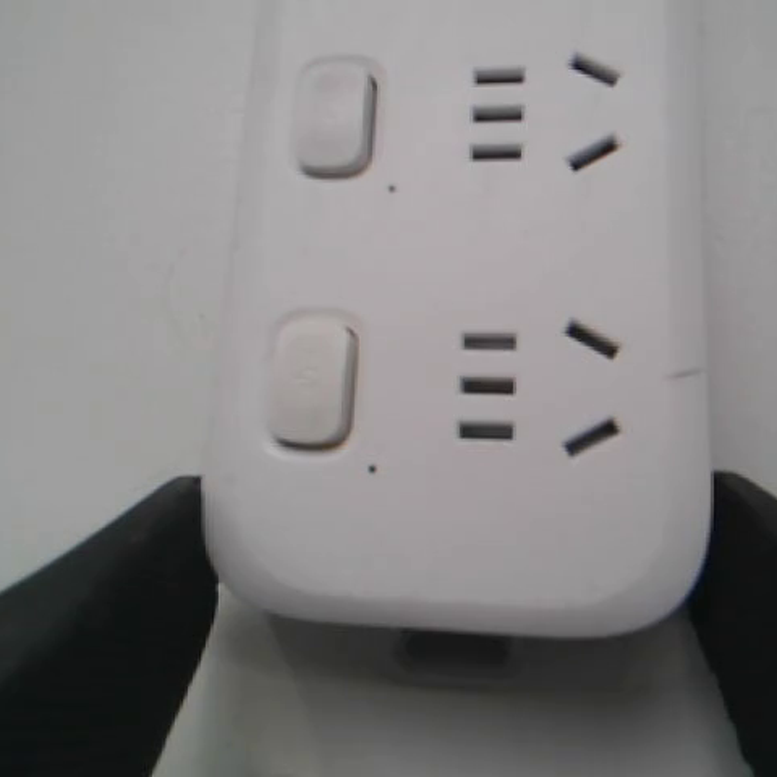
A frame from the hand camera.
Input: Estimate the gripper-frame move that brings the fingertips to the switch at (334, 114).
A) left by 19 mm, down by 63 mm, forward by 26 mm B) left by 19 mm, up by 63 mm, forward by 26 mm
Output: B) left by 19 mm, up by 63 mm, forward by 26 mm
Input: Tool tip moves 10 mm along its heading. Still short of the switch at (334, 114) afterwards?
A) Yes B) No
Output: A) Yes
